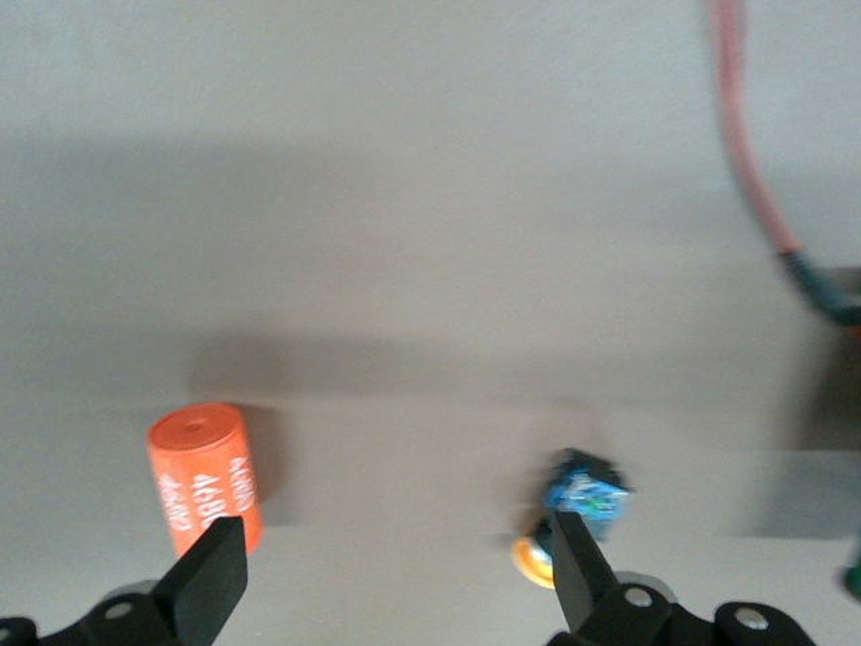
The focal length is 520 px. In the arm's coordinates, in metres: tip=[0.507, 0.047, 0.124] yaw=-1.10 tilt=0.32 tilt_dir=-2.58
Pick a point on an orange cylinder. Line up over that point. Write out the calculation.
Orange cylinder: at (198, 443)
Spot straight below the gripper: (407, 350)
Error right in the image ≈ -0.106 m
Error up in the image ≈ -0.031 m
Image right, in the arm's axes = (cos(yaw), sin(yaw)) = (cos(-1.10), sin(-1.10)) = (0.454, -0.891)
Image up, in the arm's axes = (-sin(yaw), cos(yaw)) = (0.891, 0.454)
Move = error right × image right + error up × image up = -0.106 × (0.454, -0.891) + (-0.031) × (0.891, 0.454) = (-0.076, 0.080) m
Goal = tip + move = (0.507, 0.047) + (-0.076, 0.080) = (0.431, 0.127) m
Distance to move = √((-0.076)² + 0.080²) = 0.110 m
Lined up before the move (within 0.02 m)? 0.110 ≥ 0.02, so no
